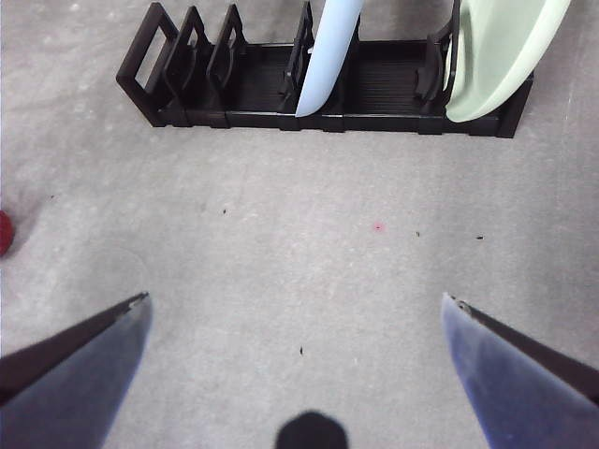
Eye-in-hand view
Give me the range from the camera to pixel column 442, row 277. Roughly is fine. Roughly 37 cm.
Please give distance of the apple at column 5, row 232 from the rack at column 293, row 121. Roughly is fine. Roughly 33 cm.
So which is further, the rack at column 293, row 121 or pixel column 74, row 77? Pixel column 74, row 77.
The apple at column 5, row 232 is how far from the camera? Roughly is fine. Roughly 45 cm.
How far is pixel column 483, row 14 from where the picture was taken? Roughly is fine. Roughly 43 cm.
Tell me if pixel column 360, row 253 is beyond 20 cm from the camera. Yep.
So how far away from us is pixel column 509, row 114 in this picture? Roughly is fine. Roughly 39 cm.
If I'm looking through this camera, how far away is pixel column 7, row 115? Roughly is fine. Roughly 56 cm.
